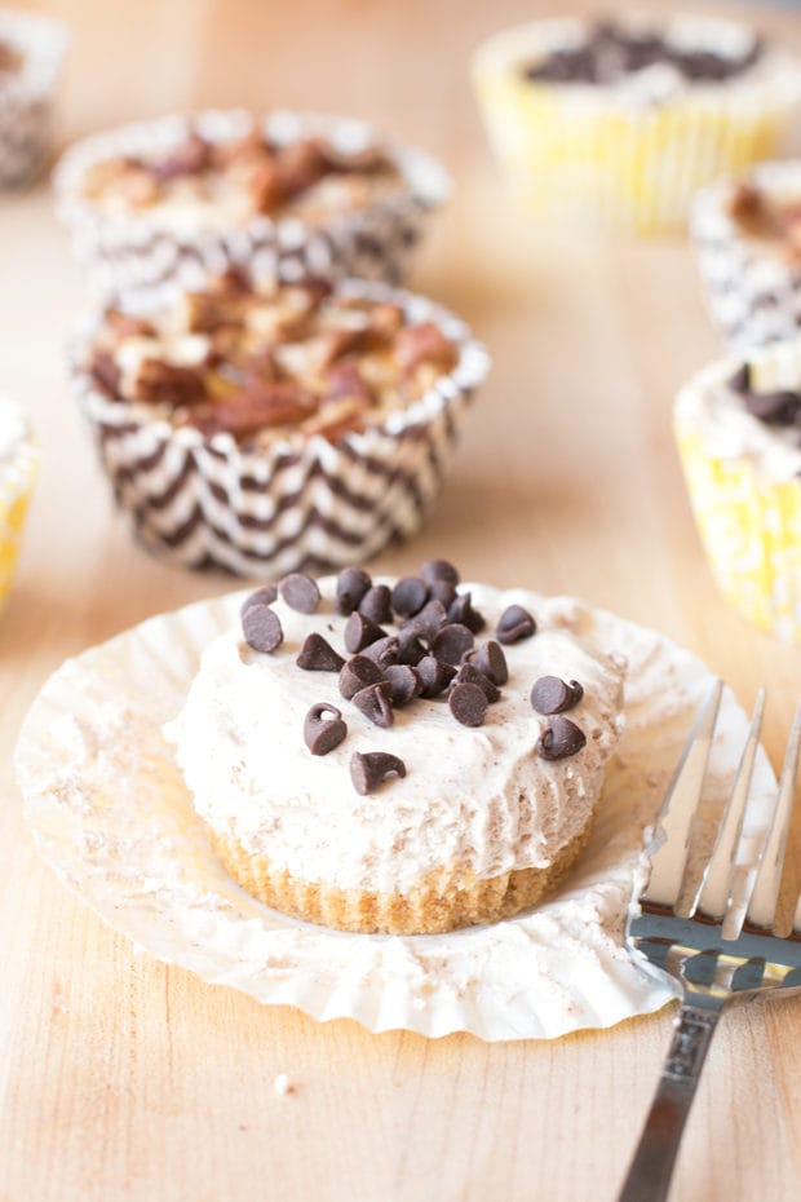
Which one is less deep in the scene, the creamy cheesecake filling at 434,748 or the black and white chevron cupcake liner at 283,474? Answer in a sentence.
The creamy cheesecake filling at 434,748 and the black and white chevron cupcake liner at 283,474 differ in depth, and the closer of them is the creamy cheesecake filling.
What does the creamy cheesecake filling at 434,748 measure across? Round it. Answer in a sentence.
The estimated width of the creamy cheesecake filling at 434,748 is 6 centimeters.
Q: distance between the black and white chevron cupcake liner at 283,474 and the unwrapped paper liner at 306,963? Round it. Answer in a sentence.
The unwrapped paper liner at 306,963 lies at a distance from the black and white chevron cupcake liner at 283,474 of about 12 centimeters.
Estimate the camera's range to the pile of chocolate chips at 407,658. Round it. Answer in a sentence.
The distance between the camera and the pile of chocolate chips at 407,658 comes out to 36 centimeters.
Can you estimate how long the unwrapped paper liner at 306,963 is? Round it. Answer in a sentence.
Along its longest axis, the unwrapped paper liner at 306,963 measures 11 centimeters.
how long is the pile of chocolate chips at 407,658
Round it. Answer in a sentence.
The estimate for the length of the pile of chocolate chips at 407,658 is 5 centimeters.
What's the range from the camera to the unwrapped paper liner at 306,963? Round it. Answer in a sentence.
The camera is separated from the unwrapped paper liner at 306,963 by 34 centimeters.
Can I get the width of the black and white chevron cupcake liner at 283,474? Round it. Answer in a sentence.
For the black and white chevron cupcake liner at 283,474, the width is 6 centimeters.
